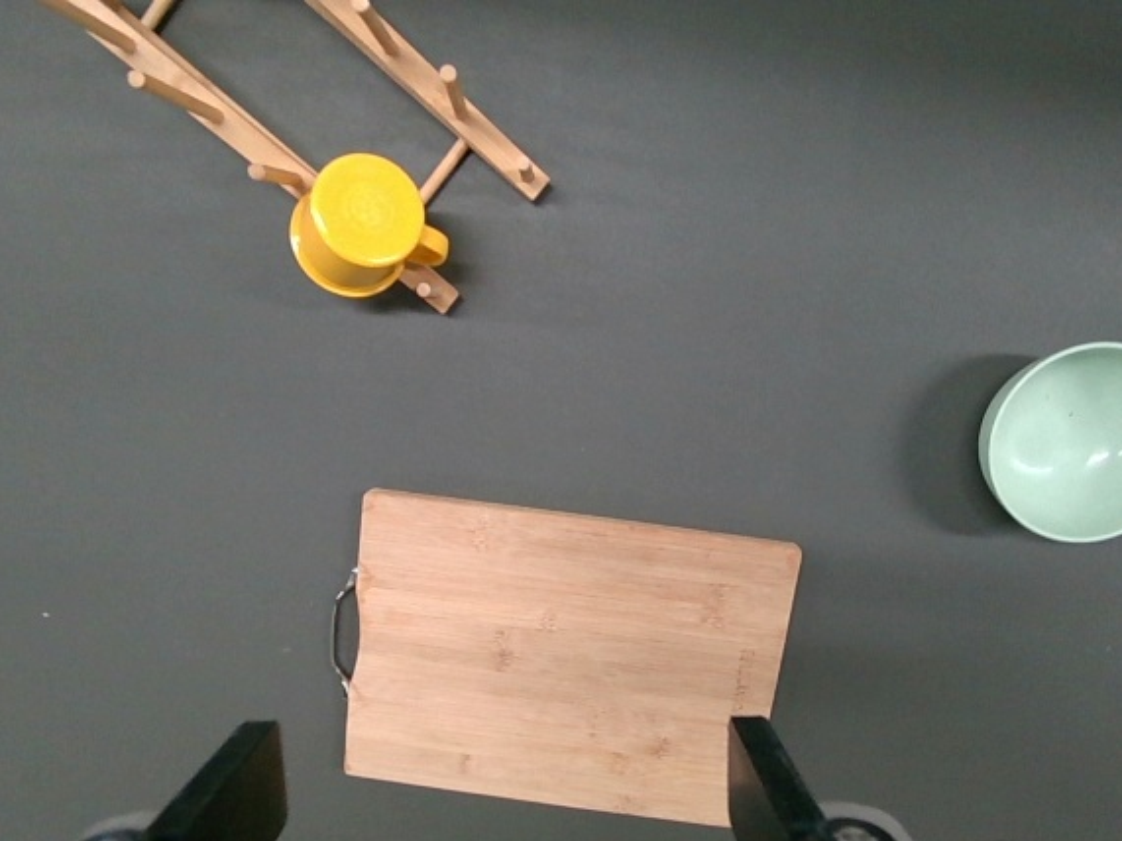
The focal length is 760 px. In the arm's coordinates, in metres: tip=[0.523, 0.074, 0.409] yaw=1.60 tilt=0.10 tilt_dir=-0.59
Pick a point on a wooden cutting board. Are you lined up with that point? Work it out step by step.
Wooden cutting board: pixel (564, 659)
Where the gripper would land: (574, 470)
Offset right in the image ~ -0.009 m
Offset up in the image ~ -0.148 m
Image right, in the arm's axes = (cos(yaw), sin(yaw)) = (cos(1.60), sin(1.60)) = (-0.029, 1.000)
Image up, in the arm's axes = (-sin(yaw), cos(yaw)) = (-1.000, -0.029)
Move = offset right * image right + offset up * image up = -0.009 * (-0.029, 1.000) + (-0.148) * (-1.000, -0.029) = (0.148, -0.005) m
Target = tip + move = (0.523, 0.074) + (0.148, -0.005) = (0.671, 0.069) m
Length of the move = sqrt(0.148**2 + (-0.005)**2) = 0.148 m
Lined up (within 0.02 m)? 0.148 >= 0.02, so no
